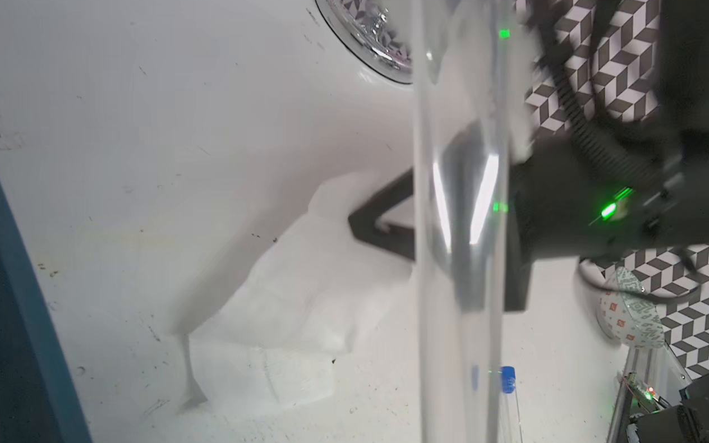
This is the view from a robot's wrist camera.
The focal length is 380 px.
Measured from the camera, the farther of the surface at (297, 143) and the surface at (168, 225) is the surface at (297, 143).
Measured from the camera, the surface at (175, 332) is 21 cm away.
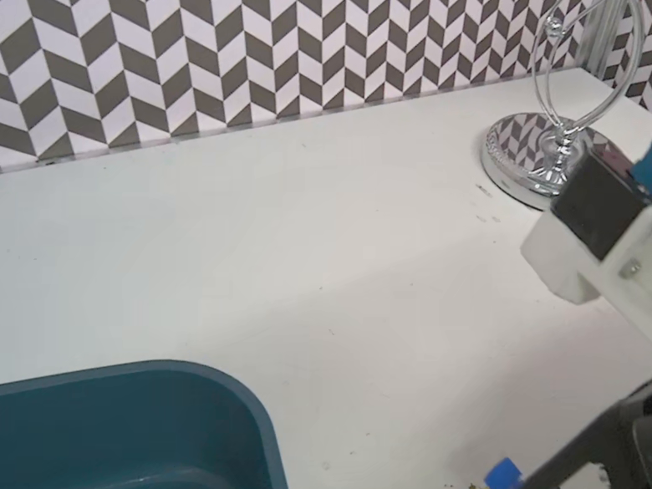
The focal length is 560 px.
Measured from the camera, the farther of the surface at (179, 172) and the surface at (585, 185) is the surface at (179, 172).
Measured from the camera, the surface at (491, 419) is 31 cm away.
